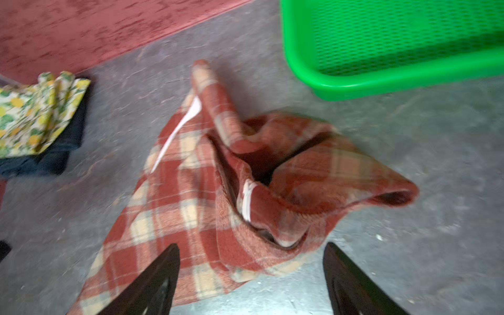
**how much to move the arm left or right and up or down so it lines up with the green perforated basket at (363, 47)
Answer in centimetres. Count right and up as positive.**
+18.0, +10.1

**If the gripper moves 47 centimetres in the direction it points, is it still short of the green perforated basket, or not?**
no

